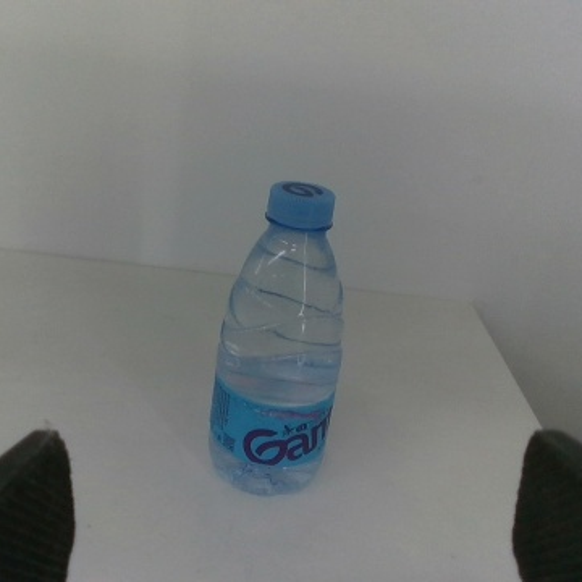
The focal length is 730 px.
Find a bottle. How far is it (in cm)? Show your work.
Location: (280, 348)
Opposite edges: (262, 494), (301, 183)
Apparent size = √((301 − 262)² + (494 − 183)²) = 313 px
Physical size ≈ 16.4 cm
Distance = focal length × physical size / apparent size = 730 × 16.4 / 313 = 38.2 cm
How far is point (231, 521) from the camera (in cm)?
37.4
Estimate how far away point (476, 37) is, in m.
0.560
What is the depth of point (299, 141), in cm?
59.7
